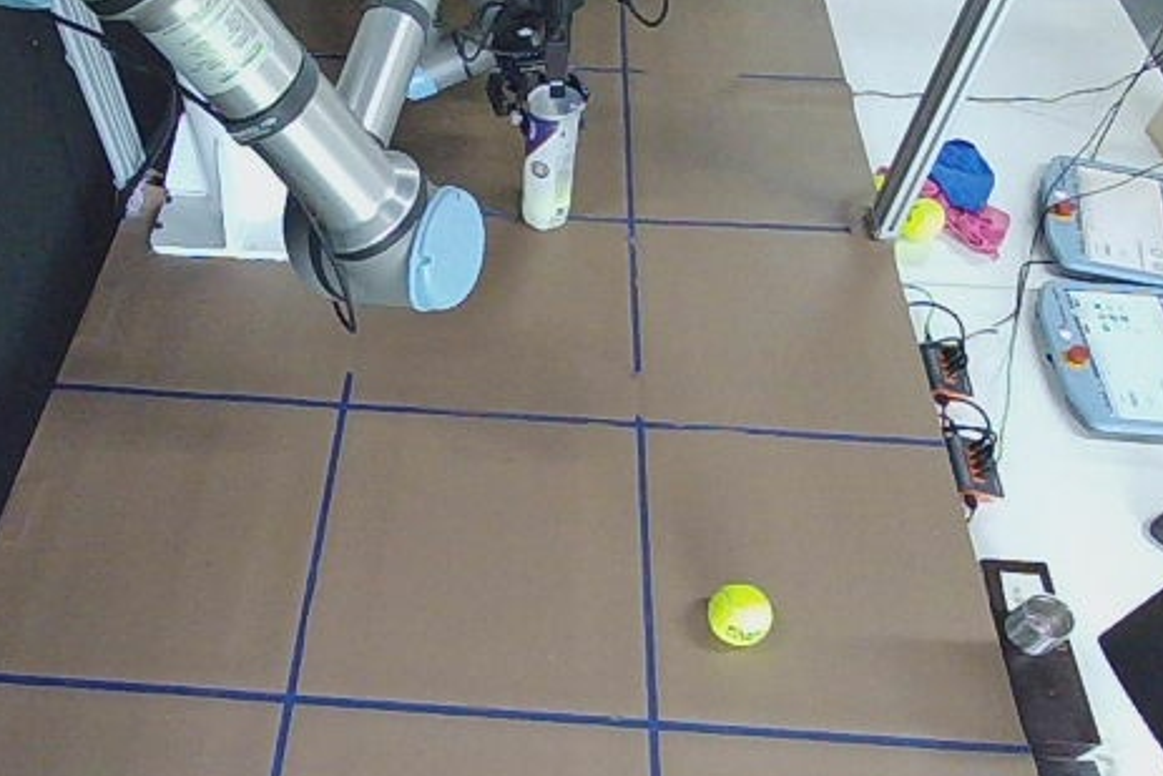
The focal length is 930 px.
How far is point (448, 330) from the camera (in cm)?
133.0
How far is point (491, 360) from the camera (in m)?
1.30
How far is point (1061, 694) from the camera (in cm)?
106.4
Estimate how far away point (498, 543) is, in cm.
112.9
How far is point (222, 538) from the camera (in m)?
1.13
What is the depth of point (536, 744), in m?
0.99
